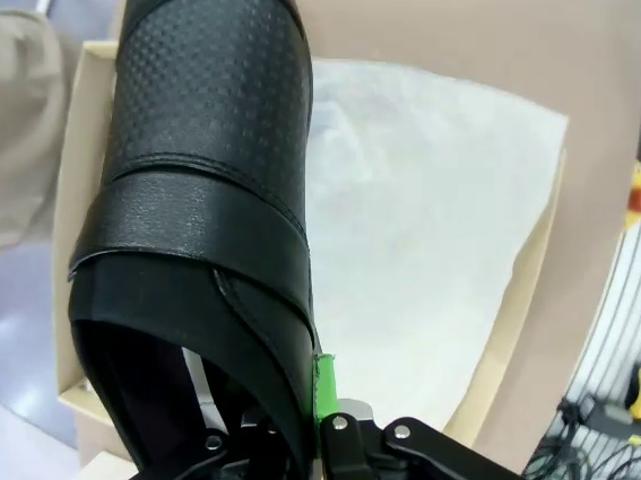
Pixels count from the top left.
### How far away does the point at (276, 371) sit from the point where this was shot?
8.7 cm

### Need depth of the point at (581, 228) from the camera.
31.8 cm

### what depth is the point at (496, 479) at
7.5 cm

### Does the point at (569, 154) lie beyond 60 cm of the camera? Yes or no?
no

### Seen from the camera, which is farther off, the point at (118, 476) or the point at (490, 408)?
the point at (118, 476)

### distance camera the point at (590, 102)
29.8 cm

